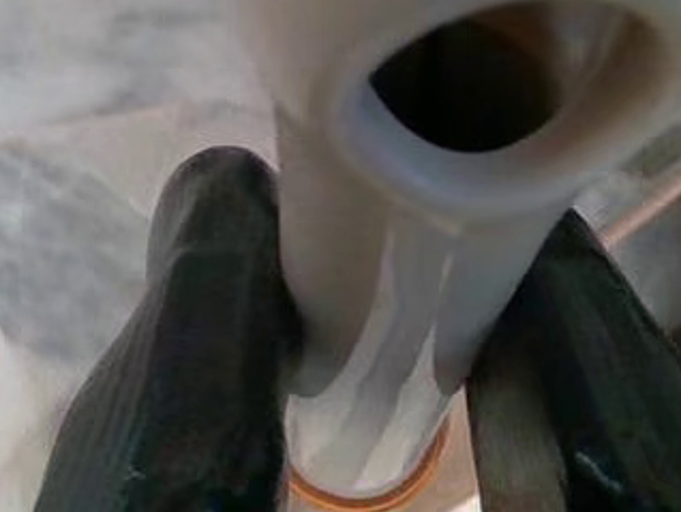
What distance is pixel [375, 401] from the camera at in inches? 3.7
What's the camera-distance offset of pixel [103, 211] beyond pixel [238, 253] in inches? 28.8
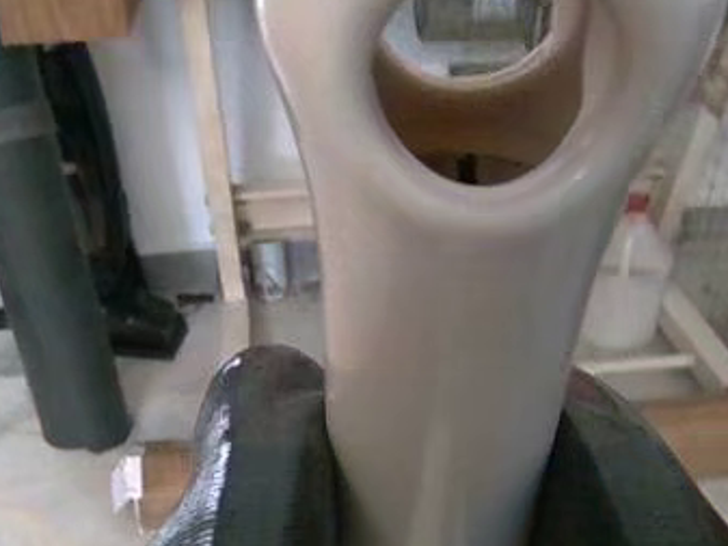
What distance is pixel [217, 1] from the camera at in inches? 51.7
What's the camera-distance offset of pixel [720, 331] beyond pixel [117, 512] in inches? 9.0
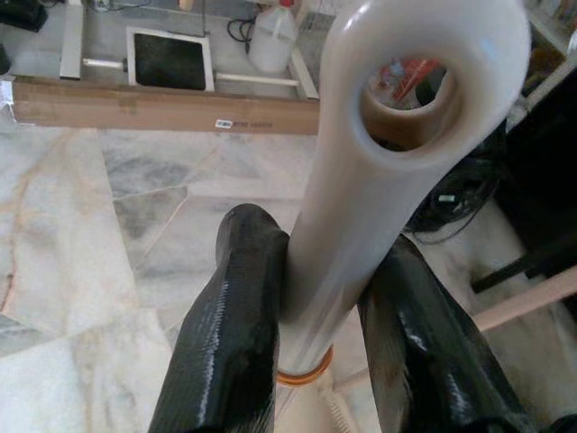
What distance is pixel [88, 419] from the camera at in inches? 25.5
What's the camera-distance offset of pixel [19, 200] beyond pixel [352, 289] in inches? 28.9
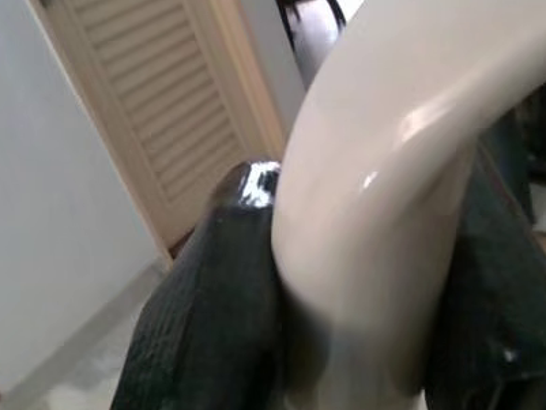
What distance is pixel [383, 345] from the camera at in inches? 2.6
